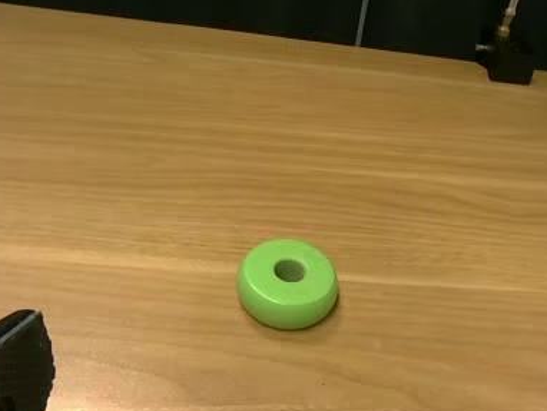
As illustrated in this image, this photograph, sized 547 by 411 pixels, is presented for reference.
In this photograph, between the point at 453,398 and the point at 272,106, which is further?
the point at 272,106

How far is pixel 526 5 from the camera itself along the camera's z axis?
64.8cm

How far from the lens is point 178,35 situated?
565 millimetres

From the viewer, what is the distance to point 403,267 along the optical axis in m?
0.334

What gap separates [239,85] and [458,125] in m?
0.198

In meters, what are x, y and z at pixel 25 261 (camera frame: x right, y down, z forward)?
(-0.130, 0.029, 0.306)

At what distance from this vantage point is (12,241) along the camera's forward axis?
1.038ft

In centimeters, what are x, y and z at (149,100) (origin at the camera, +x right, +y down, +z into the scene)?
(-10.0, -8.5, 45.4)

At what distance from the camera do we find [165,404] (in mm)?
251

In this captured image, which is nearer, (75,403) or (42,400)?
(42,400)

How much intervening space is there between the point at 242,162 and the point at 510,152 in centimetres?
22.8

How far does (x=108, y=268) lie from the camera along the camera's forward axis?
0.309 metres

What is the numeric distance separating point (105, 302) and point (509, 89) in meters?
0.457

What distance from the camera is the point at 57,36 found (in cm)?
52.9

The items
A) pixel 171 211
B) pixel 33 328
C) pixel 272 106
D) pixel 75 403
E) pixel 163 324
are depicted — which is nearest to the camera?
pixel 33 328

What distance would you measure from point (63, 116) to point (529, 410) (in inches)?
14.05

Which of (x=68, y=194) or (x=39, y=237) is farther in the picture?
(x=68, y=194)

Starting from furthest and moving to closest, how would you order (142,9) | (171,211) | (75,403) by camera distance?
(142,9), (171,211), (75,403)

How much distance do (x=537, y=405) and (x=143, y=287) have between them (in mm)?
204

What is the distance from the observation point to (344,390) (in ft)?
0.872

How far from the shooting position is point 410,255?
343 millimetres

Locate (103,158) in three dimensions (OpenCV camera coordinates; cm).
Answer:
(-11.5, -3.3, 38.7)

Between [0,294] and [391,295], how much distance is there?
20.2 centimetres
